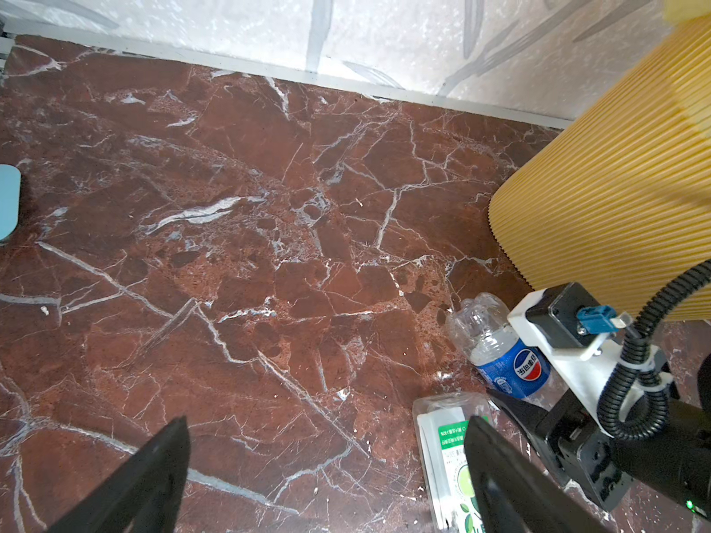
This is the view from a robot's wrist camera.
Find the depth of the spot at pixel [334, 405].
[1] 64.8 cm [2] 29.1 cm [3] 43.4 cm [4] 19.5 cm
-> [2] 29.1 cm
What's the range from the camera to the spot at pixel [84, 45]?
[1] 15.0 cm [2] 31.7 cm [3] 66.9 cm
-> [2] 31.7 cm
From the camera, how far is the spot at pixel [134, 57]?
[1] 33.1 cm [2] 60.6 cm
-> [1] 33.1 cm
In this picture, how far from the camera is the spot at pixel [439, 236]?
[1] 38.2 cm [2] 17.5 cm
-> [1] 38.2 cm
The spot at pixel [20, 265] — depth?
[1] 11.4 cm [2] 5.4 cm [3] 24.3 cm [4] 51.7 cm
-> [3] 24.3 cm
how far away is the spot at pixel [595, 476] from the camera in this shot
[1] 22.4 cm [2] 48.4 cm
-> [1] 22.4 cm
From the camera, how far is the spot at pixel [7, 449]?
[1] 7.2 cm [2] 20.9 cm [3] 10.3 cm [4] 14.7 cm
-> [2] 20.9 cm
